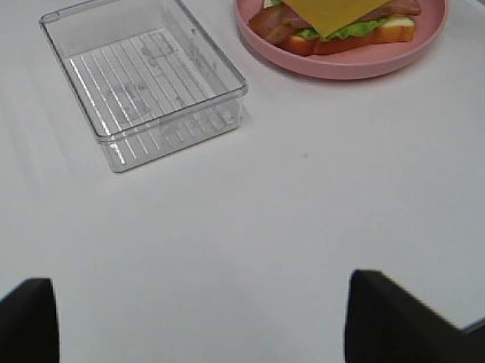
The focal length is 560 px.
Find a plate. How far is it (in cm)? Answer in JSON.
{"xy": [372, 61], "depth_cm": 54.2}
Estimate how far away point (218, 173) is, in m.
0.469
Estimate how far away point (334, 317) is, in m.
0.379
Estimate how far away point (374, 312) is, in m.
0.104
